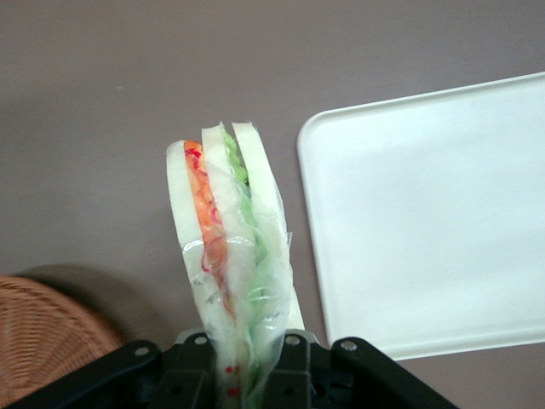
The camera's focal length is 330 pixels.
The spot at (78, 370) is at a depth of 101 millimetres.
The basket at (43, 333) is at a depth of 357 millimetres.
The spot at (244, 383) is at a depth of 108 millimetres.
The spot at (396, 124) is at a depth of 335 millimetres.
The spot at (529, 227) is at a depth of 332 millimetres.
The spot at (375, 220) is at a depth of 341 millimetres.
